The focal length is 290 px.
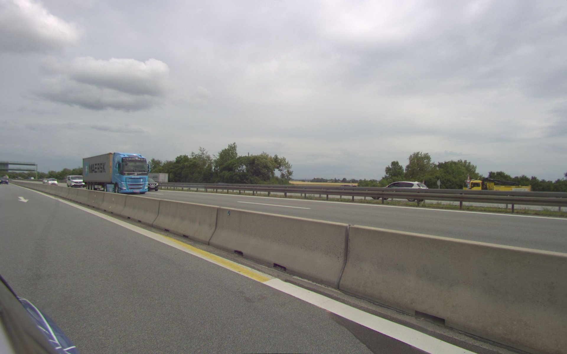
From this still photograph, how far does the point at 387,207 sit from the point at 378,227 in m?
6.76

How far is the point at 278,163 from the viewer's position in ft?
246

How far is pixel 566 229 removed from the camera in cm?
860

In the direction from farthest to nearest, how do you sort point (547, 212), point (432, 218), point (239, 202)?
point (239, 202)
point (547, 212)
point (432, 218)

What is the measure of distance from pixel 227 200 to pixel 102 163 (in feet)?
60.2

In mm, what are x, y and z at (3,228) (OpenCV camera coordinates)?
(-8309, 1535, 8899)

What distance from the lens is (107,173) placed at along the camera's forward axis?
29429mm

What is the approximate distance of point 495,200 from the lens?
13057mm

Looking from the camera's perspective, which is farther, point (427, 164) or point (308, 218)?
point (427, 164)

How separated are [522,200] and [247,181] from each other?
2411 inches

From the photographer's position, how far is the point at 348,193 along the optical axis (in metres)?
18.3

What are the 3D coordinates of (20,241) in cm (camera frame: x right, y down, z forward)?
(-607, 150, 693)

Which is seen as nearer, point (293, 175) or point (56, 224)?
point (56, 224)

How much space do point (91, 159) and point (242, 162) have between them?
39.2 m

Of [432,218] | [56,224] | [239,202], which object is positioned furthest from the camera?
[239,202]

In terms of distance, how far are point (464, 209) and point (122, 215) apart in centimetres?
1506

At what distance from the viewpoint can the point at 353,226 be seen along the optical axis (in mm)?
9262

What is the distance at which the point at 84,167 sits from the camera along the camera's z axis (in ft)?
121

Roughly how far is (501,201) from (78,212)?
18609 mm

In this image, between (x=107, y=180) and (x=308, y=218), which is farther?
(x=107, y=180)

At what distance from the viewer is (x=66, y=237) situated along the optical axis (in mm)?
7456

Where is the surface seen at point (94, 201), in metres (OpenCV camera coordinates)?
(-9.63, 1.27, 15.39)

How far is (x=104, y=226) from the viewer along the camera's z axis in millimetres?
9227
